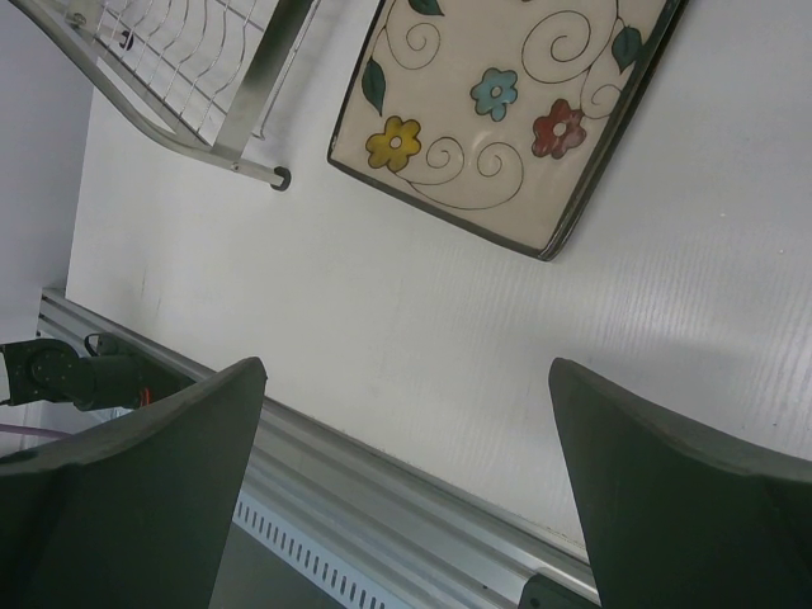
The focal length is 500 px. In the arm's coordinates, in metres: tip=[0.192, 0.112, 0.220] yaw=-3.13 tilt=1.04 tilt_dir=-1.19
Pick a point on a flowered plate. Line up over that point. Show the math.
Flowered plate: at (486, 113)
Where the gripper would land: (575, 349)
Error right in the picture ≈ -0.052 m
Error up in the picture ≈ 0.165 m
Picture right, in the arm's axes = (cos(yaw), sin(yaw)) = (cos(-3.13), sin(-3.13)) = (-1.000, -0.012)
Picture up, in the arm's axes = (-sin(yaw), cos(yaw)) = (0.012, -1.000)
Move = error right × picture right + error up × picture up = -0.052 × (-1.000, -0.012) + 0.165 × (0.012, -1.000) = (0.054, -0.164) m
New position = tip + move = (0.192, 0.112) + (0.054, -0.164) = (0.246, -0.052) m
Length of the move = √(0.054² + (-0.164)²) = 0.173 m
Lined up already (within 0.02 m)? 0.173 ≥ 0.02, so no
